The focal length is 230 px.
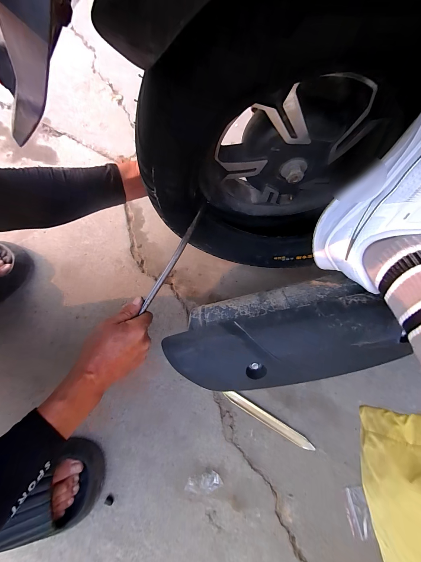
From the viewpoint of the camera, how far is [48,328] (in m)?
0.481

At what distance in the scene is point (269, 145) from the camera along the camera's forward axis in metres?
0.296

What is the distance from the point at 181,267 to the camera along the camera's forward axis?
520mm

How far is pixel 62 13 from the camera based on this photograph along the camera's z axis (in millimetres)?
242

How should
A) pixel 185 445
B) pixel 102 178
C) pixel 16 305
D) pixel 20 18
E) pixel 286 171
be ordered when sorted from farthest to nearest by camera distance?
pixel 16 305 > pixel 185 445 > pixel 102 178 > pixel 286 171 > pixel 20 18

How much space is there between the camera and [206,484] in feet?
1.329

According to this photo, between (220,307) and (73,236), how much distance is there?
15.23 inches

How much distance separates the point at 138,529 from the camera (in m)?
0.390

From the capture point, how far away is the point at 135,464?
0.415 metres

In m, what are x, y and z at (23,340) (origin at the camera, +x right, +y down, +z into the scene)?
(-0.383, 0.122, 0.474)

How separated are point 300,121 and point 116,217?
432 mm

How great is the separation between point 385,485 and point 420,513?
2.6 centimetres

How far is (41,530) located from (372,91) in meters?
0.722

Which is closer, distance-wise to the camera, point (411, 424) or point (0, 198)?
point (411, 424)

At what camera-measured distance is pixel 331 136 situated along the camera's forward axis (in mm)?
280

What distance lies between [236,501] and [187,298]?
37.1cm

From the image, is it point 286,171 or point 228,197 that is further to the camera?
point 228,197

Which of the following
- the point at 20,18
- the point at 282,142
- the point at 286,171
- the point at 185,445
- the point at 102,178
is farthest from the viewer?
the point at 185,445

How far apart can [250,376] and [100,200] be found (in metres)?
0.363

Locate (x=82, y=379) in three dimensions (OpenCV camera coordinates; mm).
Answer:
(-159, 122, 287)

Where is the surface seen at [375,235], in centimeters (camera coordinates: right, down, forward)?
(14.7, -4.1, 20.6)

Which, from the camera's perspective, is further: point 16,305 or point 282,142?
point 16,305

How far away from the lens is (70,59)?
0.666m
